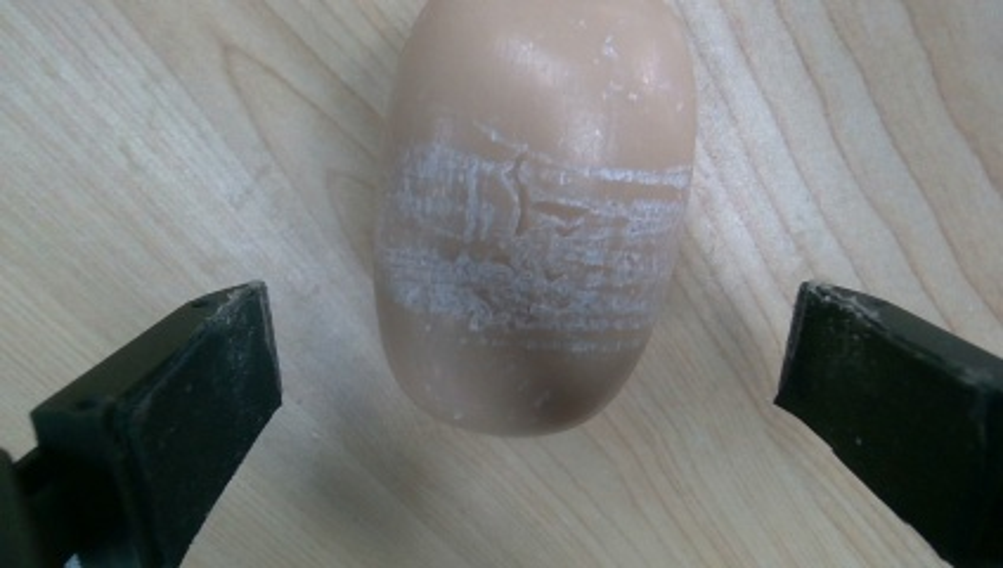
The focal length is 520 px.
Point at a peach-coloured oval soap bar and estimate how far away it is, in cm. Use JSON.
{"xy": [540, 126], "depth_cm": 8.3}
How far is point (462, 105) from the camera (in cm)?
8.3
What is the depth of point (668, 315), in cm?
12.1
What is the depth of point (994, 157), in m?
0.105
